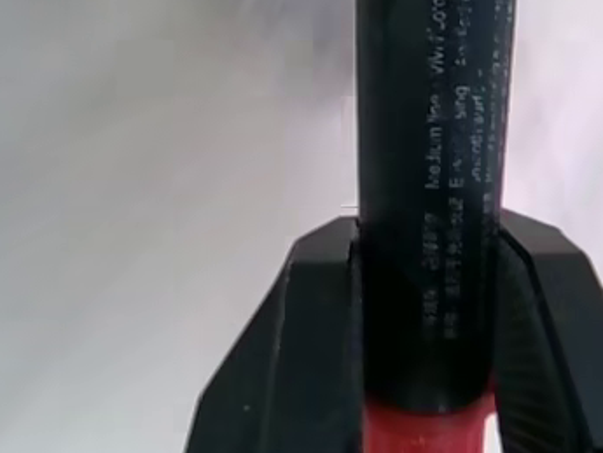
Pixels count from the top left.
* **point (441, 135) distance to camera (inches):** 3.0
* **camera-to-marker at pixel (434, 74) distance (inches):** 2.9
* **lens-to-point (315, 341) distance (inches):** 2.7
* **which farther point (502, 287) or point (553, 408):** point (502, 287)
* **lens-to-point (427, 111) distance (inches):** 2.9
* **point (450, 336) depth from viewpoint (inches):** 3.3
